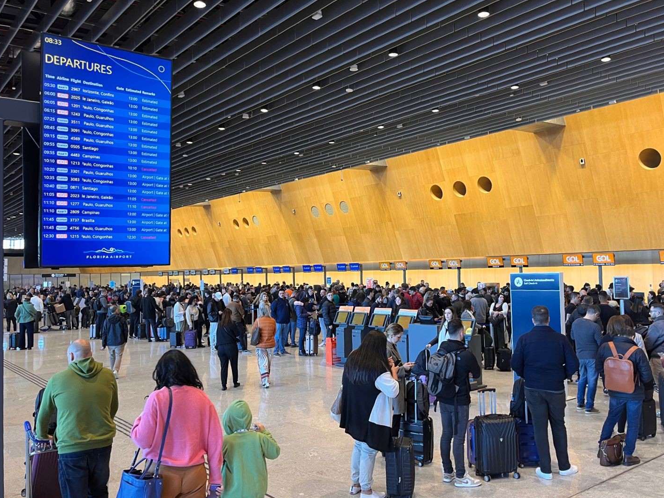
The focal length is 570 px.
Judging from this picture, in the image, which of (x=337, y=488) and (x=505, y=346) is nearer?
(x=337, y=488)

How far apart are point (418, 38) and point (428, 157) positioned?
546 inches

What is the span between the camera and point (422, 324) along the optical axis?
10282 mm

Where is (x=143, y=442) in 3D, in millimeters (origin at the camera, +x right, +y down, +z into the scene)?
(-1025, 1056, 3151)

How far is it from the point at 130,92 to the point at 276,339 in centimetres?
1193

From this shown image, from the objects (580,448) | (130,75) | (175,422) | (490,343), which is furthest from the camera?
(490,343)

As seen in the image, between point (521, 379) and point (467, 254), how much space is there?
18.5 meters

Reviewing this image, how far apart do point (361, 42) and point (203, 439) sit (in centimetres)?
770

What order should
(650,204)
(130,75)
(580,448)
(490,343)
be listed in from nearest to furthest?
(130,75)
(580,448)
(490,343)
(650,204)

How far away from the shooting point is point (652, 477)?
5.15 metres

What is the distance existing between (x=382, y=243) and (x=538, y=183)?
350 inches

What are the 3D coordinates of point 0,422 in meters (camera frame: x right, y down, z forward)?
(-1.84, 0.96, 3.24)

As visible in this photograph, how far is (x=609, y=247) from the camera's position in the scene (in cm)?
1917

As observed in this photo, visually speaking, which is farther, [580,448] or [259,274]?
[259,274]

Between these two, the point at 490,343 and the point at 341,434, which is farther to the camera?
the point at 490,343

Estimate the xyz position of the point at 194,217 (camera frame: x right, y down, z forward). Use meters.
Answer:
(-9.66, -2.25, 40.28)

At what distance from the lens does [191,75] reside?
36.2ft

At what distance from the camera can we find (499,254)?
22.5 metres

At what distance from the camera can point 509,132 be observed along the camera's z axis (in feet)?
66.2

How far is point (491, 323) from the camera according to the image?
1270 cm

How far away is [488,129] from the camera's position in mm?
17658

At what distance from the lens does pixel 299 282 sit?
3340 centimetres

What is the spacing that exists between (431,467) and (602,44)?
316 inches
